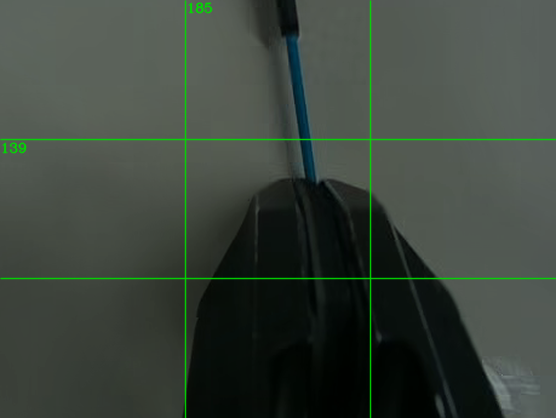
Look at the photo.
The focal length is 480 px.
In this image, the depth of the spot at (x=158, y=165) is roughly 104 millimeters.
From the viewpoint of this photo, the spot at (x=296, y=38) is 102 millimeters away.
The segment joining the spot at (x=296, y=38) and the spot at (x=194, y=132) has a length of 30 millimeters.
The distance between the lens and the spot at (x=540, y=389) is 105 millimeters.
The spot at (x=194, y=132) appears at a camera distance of 105 millimeters.
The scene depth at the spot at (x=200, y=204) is 103 millimeters.
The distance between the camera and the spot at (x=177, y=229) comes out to 102 millimeters.
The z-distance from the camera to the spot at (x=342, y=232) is 71 millimeters.
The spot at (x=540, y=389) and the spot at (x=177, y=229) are 90 millimeters apart.
